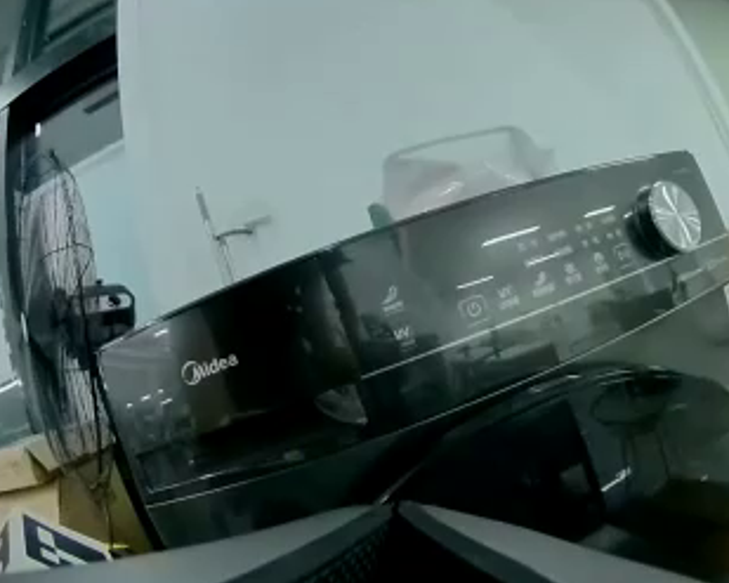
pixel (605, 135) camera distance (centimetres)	108
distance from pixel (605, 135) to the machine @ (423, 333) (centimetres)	131
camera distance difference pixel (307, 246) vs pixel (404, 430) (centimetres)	81
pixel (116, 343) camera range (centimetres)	26
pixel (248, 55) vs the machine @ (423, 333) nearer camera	machine @ (423, 333)
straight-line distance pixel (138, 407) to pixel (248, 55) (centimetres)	128
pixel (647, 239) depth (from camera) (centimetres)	25
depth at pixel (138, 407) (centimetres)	25
